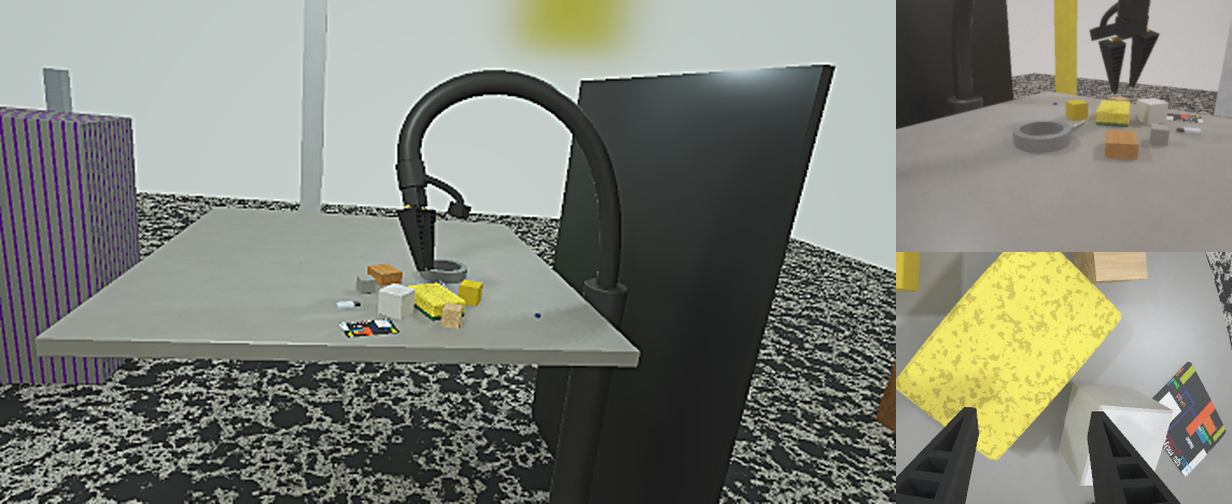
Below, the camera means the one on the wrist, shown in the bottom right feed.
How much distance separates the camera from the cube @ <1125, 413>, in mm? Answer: 146mm
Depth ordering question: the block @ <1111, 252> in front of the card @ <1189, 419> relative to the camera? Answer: Yes
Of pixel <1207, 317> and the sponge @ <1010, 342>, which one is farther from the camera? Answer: Pixel <1207, 317>
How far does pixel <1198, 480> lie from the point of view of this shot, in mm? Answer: 241mm
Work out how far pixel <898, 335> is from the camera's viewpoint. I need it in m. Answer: 0.148m
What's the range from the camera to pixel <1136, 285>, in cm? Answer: 18.1cm
